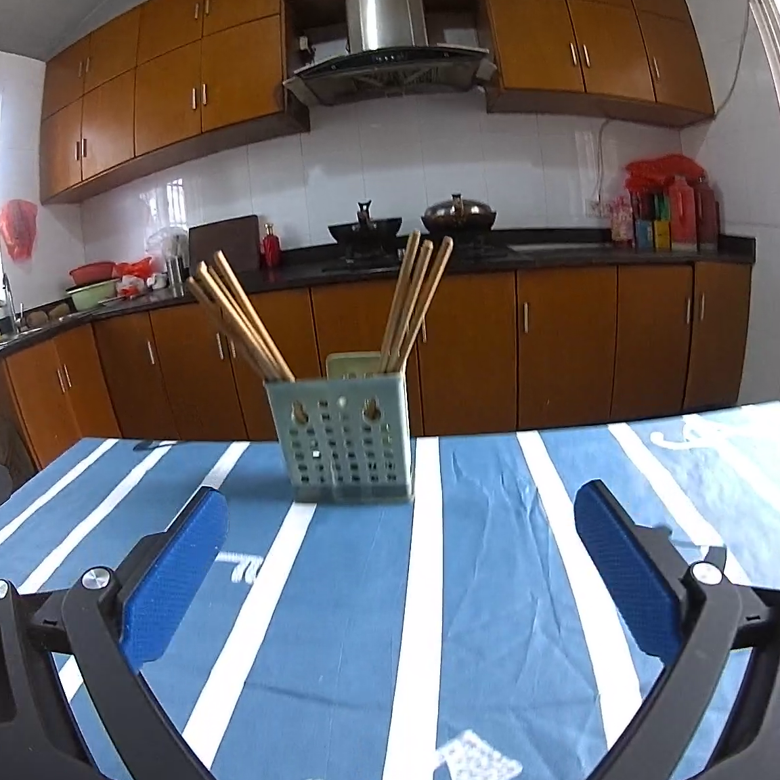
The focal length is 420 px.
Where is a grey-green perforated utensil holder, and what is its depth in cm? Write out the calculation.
Position in the image: (344, 433)
Edges: (280, 445), (409, 436)
Span in the image = sqrt((409 - 280)^2 + (445 - 436)^2) = 129 px
True span: about 12.9 cm
Depth = focal length * true span / span in the image = 420 * 12.9 / 129 = 42.0 cm
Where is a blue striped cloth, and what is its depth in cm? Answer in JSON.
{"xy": [442, 650], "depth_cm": 23.9}
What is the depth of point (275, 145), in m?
1.849
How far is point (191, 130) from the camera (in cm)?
148.9
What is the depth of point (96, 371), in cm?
161.6
